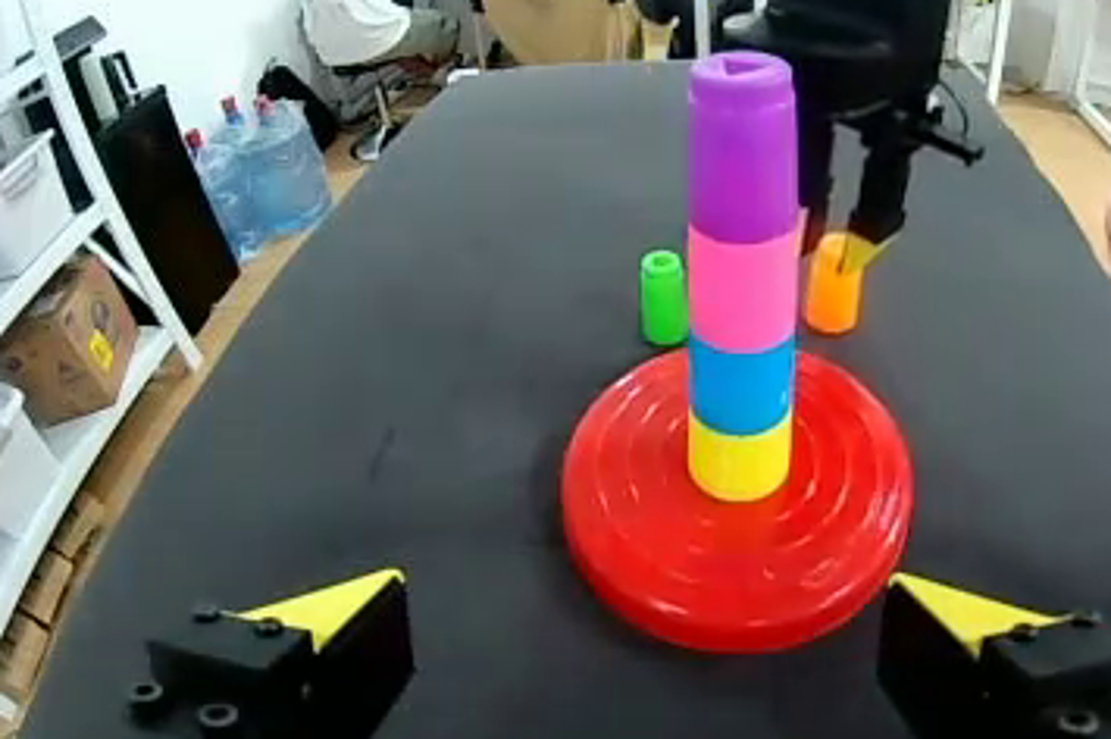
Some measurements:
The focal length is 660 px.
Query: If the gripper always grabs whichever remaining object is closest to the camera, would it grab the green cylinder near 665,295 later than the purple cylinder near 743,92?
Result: yes
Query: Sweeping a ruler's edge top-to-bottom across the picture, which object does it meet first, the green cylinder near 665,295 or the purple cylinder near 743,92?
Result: the purple cylinder
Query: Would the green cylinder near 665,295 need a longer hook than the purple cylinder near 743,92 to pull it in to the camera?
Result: yes
